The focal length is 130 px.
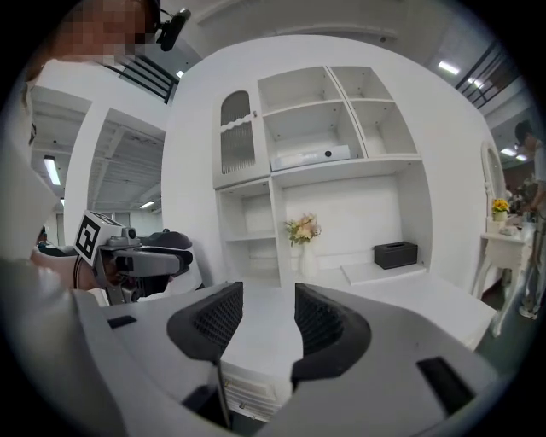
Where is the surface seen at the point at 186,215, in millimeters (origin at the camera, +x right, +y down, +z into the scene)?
(-740, -41, 1014)

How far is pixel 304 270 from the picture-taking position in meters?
0.631

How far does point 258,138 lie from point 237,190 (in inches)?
10.61

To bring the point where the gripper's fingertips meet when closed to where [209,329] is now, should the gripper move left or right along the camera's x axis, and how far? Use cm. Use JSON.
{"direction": "left", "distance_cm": 3.1}

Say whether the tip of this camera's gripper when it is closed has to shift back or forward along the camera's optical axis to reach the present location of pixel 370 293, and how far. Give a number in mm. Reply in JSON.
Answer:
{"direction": "forward", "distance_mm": 272}

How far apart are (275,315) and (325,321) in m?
0.403

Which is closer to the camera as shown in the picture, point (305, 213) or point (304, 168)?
point (304, 168)

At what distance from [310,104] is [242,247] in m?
0.835

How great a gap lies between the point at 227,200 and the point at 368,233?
0.808 metres

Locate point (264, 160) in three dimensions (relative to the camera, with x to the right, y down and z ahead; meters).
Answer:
(-0.025, -0.256, 0.517)

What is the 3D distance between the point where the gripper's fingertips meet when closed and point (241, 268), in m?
0.663

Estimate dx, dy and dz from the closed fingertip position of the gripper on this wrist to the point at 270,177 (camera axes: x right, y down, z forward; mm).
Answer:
(4, -232, 424)

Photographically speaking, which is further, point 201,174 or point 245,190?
point 201,174

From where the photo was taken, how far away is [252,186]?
0.588 metres

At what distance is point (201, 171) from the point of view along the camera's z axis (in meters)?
0.939

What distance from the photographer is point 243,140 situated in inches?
21.69

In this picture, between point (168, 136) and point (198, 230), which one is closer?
point (198, 230)

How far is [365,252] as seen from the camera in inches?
24.51

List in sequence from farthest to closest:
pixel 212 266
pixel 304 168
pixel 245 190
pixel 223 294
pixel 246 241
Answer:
pixel 212 266 > pixel 246 241 > pixel 245 190 > pixel 304 168 > pixel 223 294

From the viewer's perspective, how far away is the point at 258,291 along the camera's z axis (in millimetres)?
543

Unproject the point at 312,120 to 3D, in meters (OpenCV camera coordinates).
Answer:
(0.225, -0.534, 0.572)

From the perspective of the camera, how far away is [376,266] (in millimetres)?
536

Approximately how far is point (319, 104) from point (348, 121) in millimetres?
155

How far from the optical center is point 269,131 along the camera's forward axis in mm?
603

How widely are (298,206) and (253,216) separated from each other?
0.287m

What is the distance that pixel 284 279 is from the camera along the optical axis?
54.4 cm

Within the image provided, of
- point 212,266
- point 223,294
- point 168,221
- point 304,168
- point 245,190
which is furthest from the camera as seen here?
point 168,221
